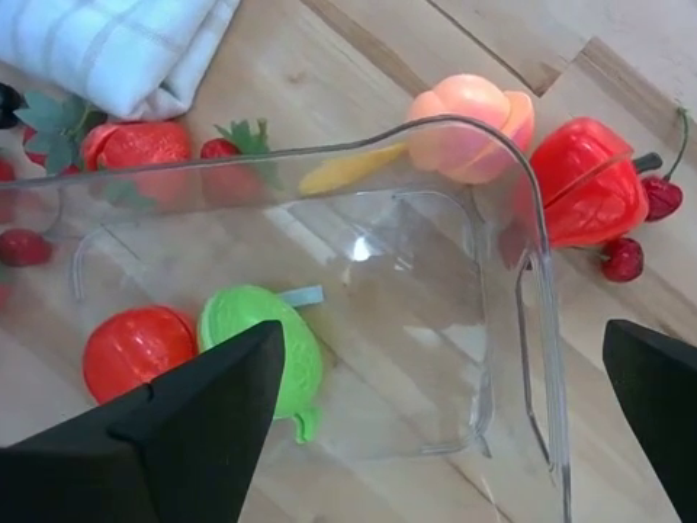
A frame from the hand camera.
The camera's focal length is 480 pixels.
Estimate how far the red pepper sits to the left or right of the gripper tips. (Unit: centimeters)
right: 6.2

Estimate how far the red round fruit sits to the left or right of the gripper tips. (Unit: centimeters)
left: 13.8

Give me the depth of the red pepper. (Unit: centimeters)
20.5

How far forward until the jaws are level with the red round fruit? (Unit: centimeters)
9.5

